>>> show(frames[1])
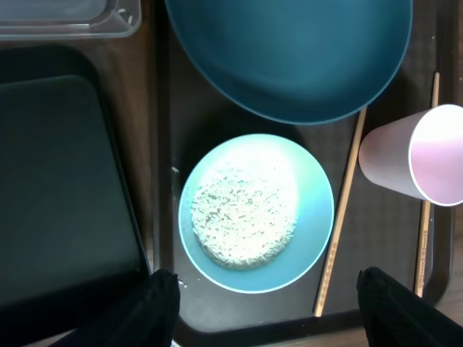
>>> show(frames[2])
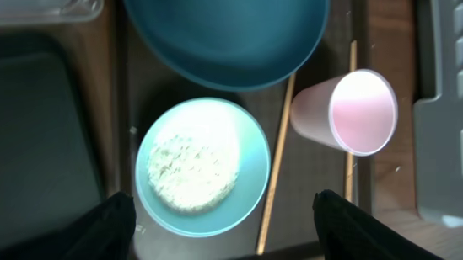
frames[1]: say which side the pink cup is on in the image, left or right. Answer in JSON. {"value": "right"}
